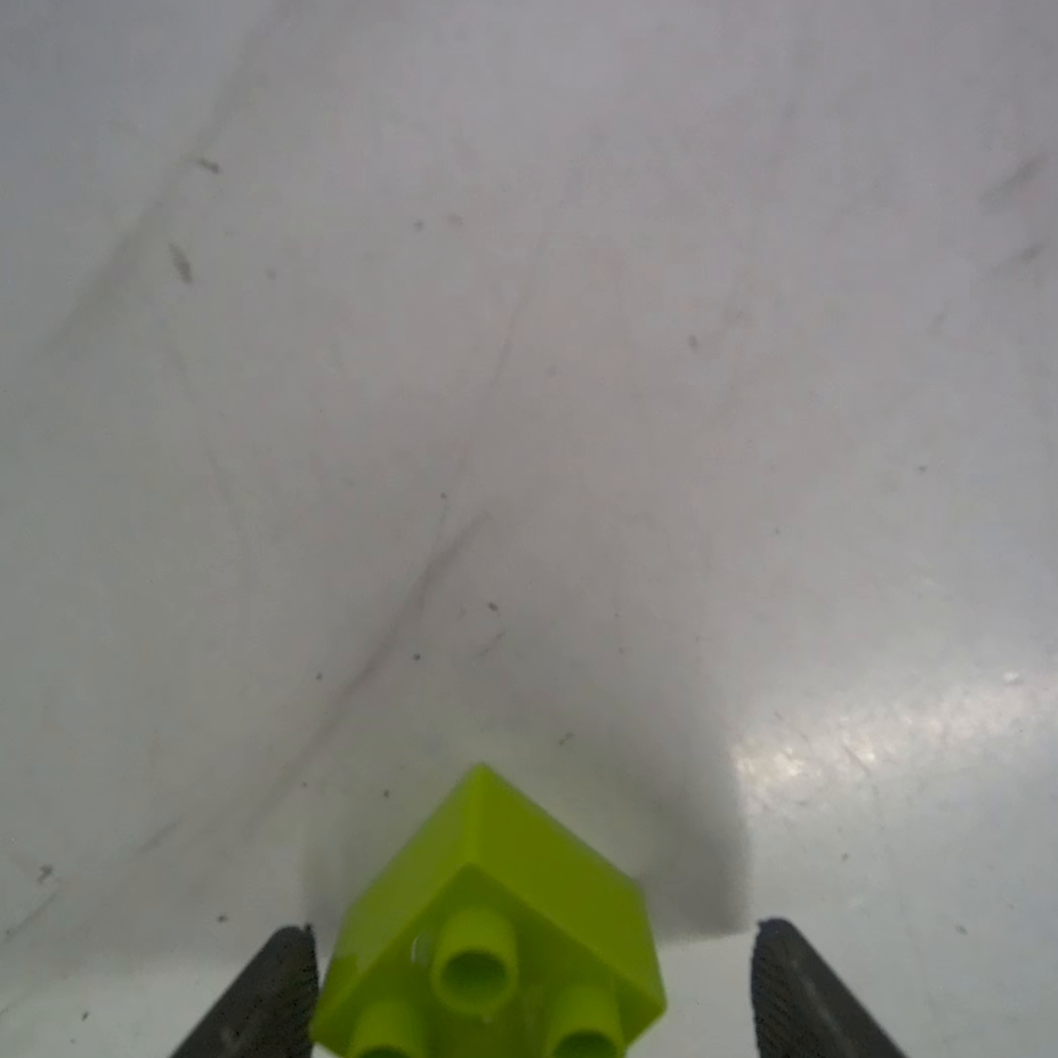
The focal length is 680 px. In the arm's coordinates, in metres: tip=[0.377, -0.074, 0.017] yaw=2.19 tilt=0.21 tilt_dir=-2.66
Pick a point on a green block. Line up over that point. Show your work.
Green block: at (488, 1002)
Going straight down, the gripper lands at: (520, 950)
Offset right in the image: about -0.003 m
Offset up in the image: about 0.015 m, after correcting for the viewing angle (in raw pixels, the point is below the landing spot)
Image right, in the arm's axes = (cos(yaw), sin(yaw)) = (cos(2.19), sin(2.19)) = (-0.580, 0.814)
Image up, in the arm's axes = (-sin(yaw), cos(yaw)) = (-0.814, -0.580)
Move = offset right * image right + offset up * image up = -0.003 * (-0.580, 0.814) + 0.015 * (-0.814, -0.580) = (-0.010, -0.011) m
New position = tip + move = (0.377, -0.074) + (-0.010, -0.011) = (0.367, -0.085) m
Distance to move = sqrt((-0.010)^2 + (-0.011)^2) = 0.015 m
Already lined up (within 0.02 m)? 0.015 < 0.02, so yes
